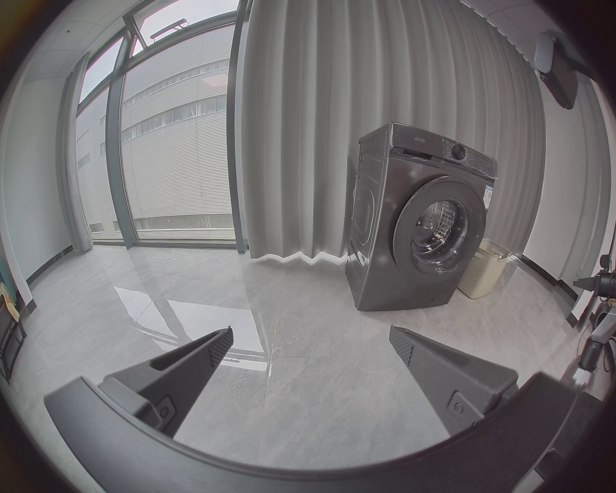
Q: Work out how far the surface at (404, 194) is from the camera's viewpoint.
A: 20.9 inches.
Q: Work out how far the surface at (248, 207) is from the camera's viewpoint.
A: 41.2 inches.
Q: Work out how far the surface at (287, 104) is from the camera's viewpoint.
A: 30.9 inches.
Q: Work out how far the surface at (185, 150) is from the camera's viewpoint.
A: 41.5 inches.
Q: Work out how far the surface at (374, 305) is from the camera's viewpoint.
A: 30.0 inches.
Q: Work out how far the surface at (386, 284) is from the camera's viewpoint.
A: 27.7 inches.
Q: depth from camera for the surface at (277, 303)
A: 33.5 inches.
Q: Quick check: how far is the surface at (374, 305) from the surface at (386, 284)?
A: 5.2 inches.
